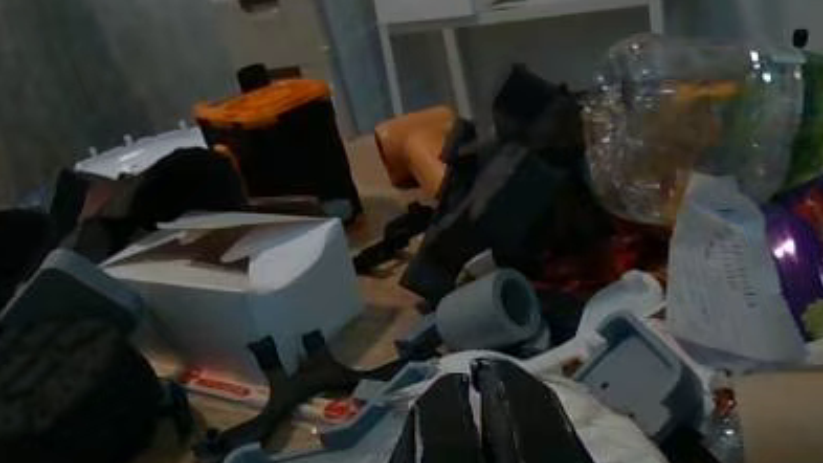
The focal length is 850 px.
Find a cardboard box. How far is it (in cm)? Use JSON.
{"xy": [225, 281], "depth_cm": 36.0}
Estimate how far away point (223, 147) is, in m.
0.501
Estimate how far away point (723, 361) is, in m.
0.234
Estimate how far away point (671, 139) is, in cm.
28.1
